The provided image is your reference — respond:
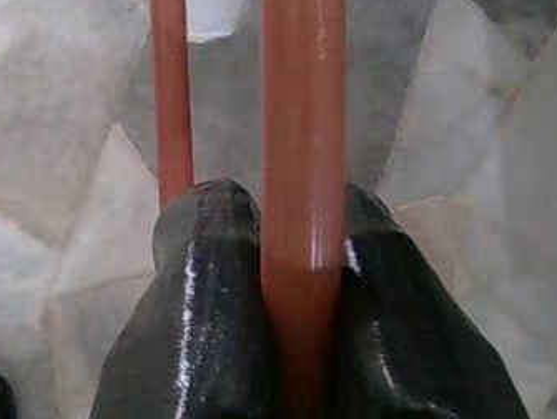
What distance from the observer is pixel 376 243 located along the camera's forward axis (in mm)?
72

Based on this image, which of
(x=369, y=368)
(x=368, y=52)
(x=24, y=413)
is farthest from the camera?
(x=368, y=52)

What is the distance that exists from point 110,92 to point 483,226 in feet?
1.590

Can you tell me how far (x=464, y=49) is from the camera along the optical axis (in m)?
0.882

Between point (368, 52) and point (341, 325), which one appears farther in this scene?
point (368, 52)

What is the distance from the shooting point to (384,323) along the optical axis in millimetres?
63

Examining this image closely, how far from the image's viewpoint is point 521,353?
877 millimetres

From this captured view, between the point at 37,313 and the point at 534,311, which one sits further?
the point at 534,311

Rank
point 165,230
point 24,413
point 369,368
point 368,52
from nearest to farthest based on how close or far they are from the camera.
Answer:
point 369,368 < point 165,230 < point 24,413 < point 368,52

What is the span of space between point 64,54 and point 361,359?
715 mm

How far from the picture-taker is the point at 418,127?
849 millimetres

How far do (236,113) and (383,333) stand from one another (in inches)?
28.20

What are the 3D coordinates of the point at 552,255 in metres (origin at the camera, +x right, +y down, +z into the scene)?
(0.349, 0.058, 0.899)

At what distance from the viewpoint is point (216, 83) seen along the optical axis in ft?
2.500

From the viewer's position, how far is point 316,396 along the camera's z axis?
2.74 inches

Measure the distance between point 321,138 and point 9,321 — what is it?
66.9 centimetres

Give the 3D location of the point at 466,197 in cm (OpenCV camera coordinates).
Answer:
(23.2, -1.6, 86.4)

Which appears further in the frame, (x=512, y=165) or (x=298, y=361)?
(x=512, y=165)

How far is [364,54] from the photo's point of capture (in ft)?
2.741

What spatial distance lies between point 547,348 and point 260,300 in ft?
2.971

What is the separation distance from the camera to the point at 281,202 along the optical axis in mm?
67

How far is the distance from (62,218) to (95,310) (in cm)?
10.1

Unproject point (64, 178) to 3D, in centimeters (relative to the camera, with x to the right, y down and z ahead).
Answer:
(-22.6, -3.2, 69.5)
